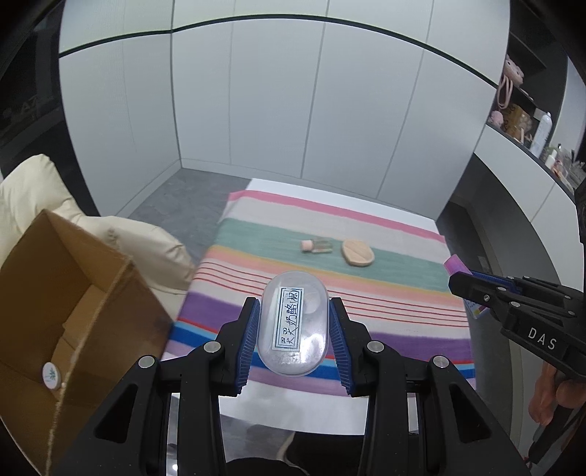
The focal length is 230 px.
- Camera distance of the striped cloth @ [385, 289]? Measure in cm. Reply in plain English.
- Approximately 39.5 centimetres.
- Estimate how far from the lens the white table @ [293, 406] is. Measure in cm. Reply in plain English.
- Maybe 24.9 centimetres.
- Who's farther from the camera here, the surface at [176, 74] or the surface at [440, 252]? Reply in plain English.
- I'd go with the surface at [176, 74].
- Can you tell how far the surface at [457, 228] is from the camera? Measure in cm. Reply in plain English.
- Around 133.8 centimetres.
